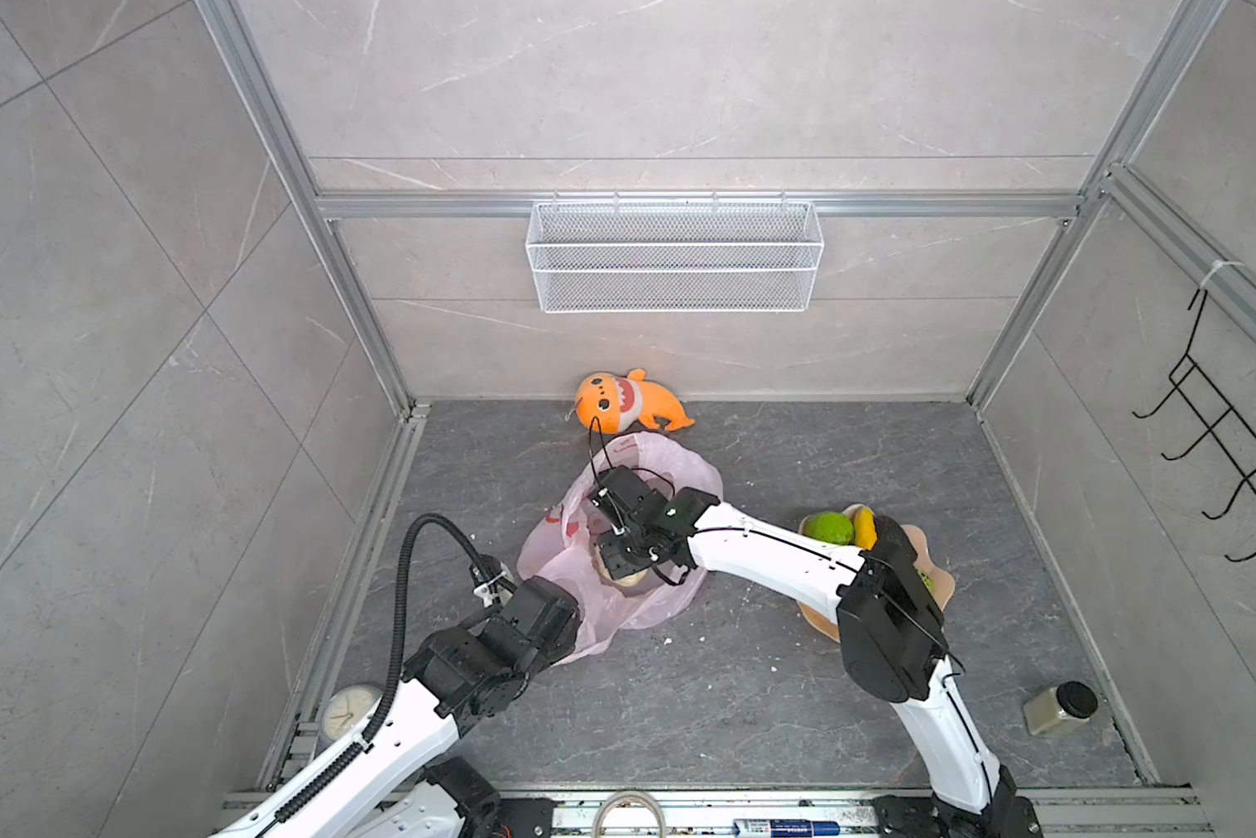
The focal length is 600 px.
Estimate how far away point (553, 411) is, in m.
1.21
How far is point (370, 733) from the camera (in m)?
0.48
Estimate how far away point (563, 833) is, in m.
0.76
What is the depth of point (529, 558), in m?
0.91
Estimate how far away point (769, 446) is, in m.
1.16
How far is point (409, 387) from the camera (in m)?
1.25
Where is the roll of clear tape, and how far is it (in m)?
(627, 794), 0.764 m
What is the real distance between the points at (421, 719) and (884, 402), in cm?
103.4
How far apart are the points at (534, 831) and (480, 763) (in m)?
0.12
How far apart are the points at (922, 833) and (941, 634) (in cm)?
35.0
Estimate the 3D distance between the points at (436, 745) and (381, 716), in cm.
5.1
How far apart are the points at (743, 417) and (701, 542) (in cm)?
61.1
